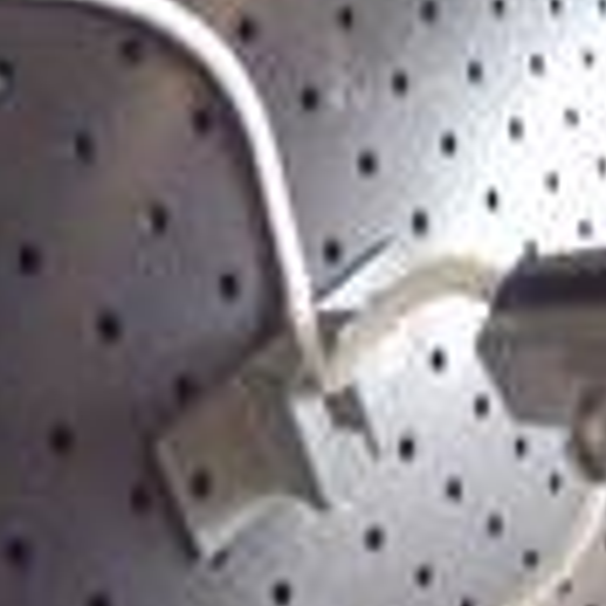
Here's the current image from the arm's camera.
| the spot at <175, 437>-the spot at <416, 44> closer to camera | spot at <175, 437> |
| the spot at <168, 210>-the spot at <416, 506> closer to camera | spot at <168, 210> |
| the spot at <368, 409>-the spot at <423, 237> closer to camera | spot at <368, 409> |
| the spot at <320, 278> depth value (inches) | 8 |
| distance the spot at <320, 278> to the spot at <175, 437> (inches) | 2 |
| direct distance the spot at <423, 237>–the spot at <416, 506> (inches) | 3 |
